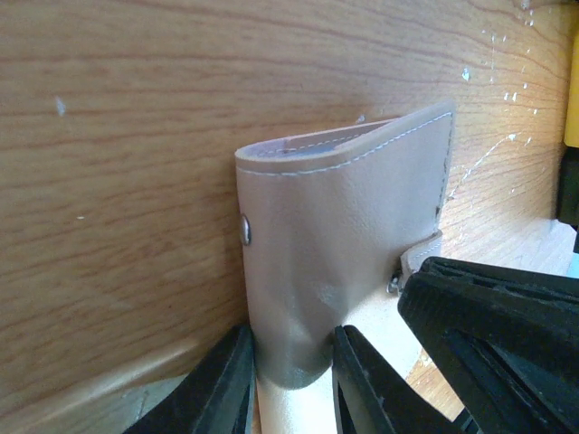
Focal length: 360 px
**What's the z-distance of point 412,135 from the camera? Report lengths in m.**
Around 0.090 metres

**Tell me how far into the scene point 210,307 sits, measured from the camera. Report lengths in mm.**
Around 86 millimetres

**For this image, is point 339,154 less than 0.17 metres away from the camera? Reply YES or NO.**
YES

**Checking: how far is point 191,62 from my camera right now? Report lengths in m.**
Around 0.065 metres

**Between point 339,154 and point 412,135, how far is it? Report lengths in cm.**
Around 3.1 centimetres

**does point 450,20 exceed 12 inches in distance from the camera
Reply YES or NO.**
NO

